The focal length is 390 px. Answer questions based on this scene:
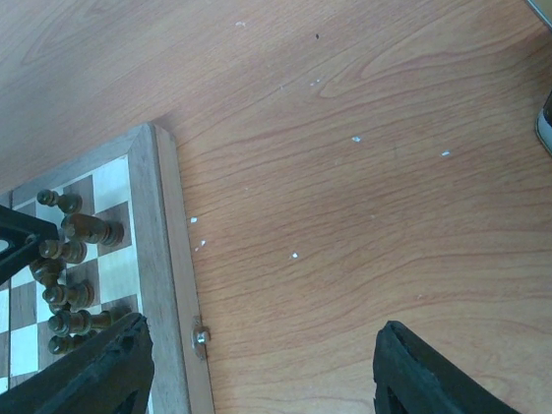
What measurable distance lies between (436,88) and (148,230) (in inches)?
7.36

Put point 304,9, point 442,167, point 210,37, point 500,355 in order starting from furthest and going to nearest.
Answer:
point 210,37 → point 304,9 → point 442,167 → point 500,355

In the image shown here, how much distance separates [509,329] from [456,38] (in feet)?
0.499

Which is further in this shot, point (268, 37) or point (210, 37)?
point (210, 37)

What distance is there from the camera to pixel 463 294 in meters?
0.186

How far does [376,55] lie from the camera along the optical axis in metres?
0.229

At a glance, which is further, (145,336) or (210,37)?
(210,37)

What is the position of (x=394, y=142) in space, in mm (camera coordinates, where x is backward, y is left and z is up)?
(-214, -65, 36)

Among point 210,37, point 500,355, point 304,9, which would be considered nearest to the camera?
point 500,355

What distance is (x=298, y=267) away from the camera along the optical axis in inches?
8.68

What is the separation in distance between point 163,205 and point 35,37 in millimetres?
285

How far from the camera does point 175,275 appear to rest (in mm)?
228

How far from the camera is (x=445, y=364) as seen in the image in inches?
2.77

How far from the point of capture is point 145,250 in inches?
9.28

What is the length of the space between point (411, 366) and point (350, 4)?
0.233 m

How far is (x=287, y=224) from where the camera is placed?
0.229 meters

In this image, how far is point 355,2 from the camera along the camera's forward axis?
0.793 feet

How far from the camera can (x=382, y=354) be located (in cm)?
9.1

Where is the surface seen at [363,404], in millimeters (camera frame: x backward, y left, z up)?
(-192, -43, -98)

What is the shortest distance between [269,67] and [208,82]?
48mm

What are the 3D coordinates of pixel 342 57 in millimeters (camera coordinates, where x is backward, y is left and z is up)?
(-237, -41, 92)

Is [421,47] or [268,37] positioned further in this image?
[268,37]
